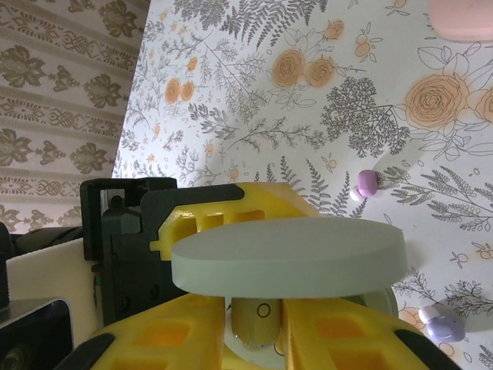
- Any idea how wide the purple earbud at pixel column 366, row 183 is, in inches?
= 0.6
- Which one is more in the foreground, the lilac earbud at pixel column 439, row 322 or the lid at pixel column 289, row 258?
= lid
